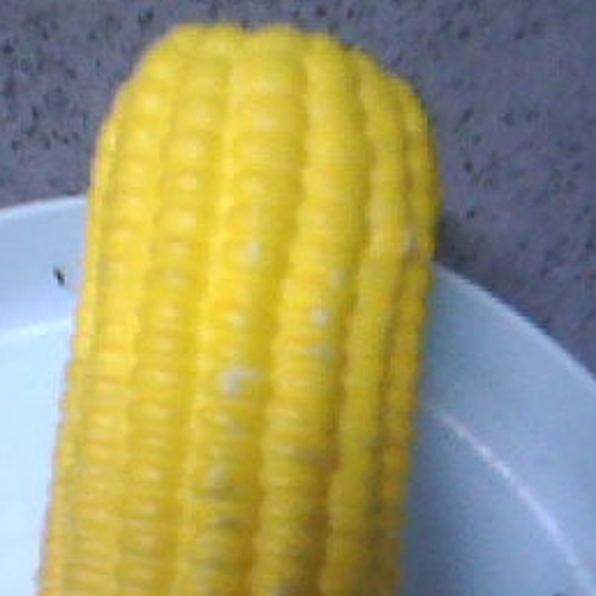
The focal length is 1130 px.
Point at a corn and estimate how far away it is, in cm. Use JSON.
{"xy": [236, 428], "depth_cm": 13.4}
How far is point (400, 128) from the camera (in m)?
0.143
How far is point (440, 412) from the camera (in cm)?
18.5
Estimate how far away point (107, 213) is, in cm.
14.6
